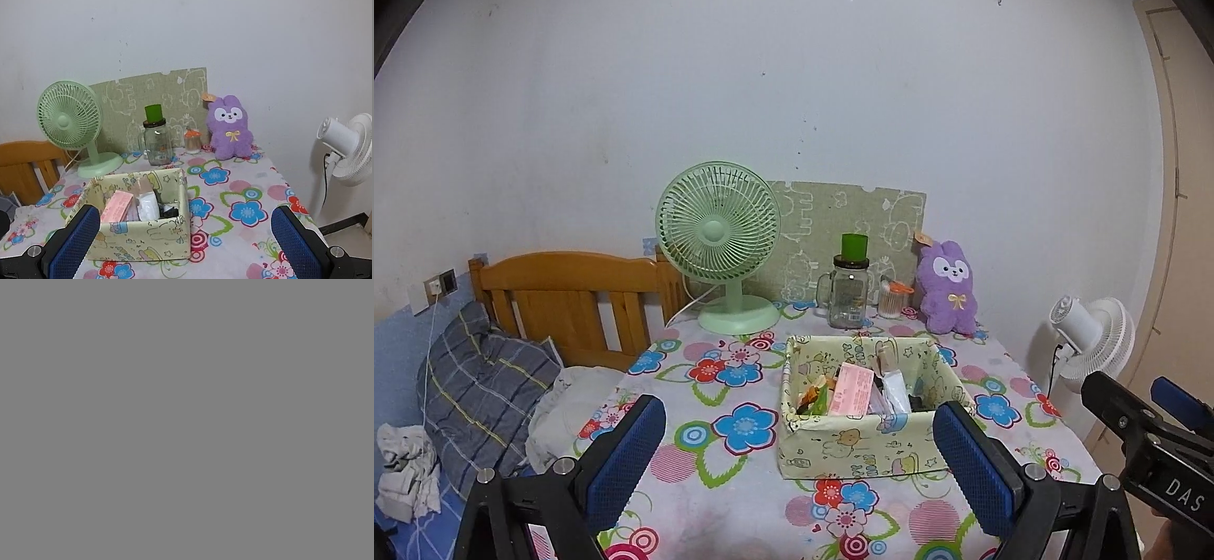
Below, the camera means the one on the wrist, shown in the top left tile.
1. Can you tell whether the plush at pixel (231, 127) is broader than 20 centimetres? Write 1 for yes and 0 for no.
0
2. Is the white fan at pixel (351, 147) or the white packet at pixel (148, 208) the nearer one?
white packet
